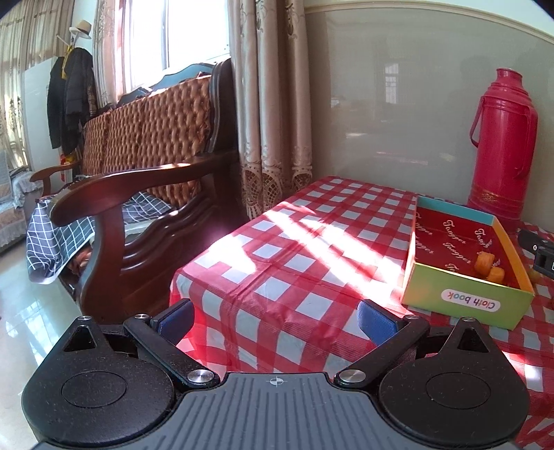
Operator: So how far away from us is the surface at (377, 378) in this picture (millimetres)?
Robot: 60 mm
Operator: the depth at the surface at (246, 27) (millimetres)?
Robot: 526 mm
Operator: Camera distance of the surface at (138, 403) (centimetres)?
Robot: 4.5 cm
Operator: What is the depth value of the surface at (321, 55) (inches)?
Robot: 23.8 in
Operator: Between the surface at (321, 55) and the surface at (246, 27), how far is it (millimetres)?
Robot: 228 mm
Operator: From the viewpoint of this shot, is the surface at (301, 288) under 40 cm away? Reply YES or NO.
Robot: YES
